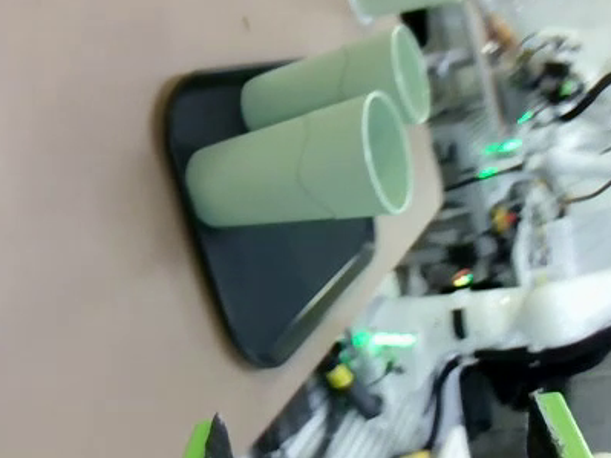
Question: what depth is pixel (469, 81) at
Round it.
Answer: 236 cm

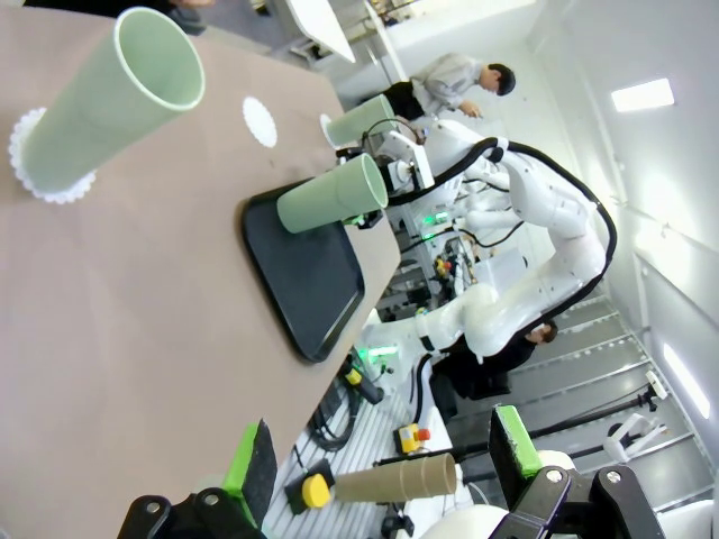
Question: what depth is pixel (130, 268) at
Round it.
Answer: 35 cm

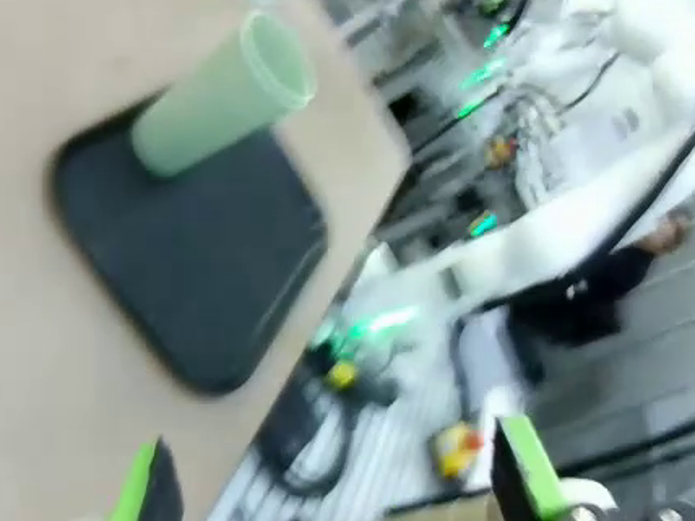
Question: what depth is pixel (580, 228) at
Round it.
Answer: 83 cm

